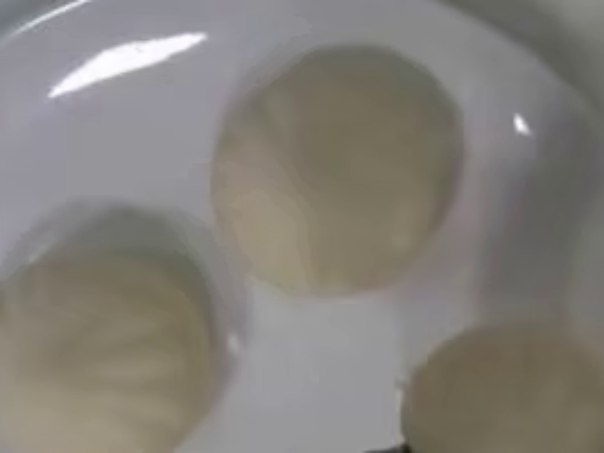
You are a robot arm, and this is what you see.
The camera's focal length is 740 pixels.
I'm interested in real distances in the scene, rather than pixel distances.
How long would a straight line from the point at x=125, y=442 to the point at x=392, y=300 be?
12.3 cm
How long would a straight line from the point at x=154, y=116 to the point at x=71, y=442 be?
13.3 cm
How long would a straight line from the point at x=340, y=336 to the point at x=66, y=39 be?
15.3 cm
